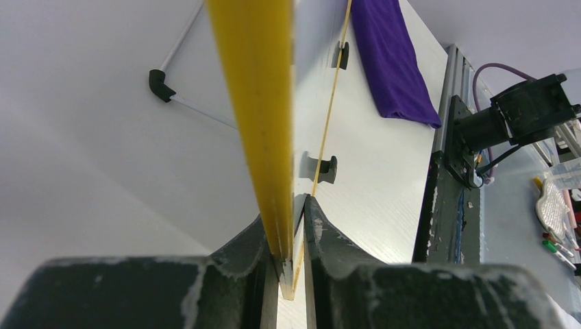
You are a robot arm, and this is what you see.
### Say which is nearer to the lens: point (164, 188) or point (453, 38).
point (164, 188)

### Please tell me the depth of point (543, 275) as seen from the camera. No need to be exact.
55 cm

### I need to know which of point (499, 189) and point (50, 245) is farther from the camera.
point (499, 189)

### What depth would a depth sensor at the camera report for point (508, 144)? No need to be exact.
63 cm

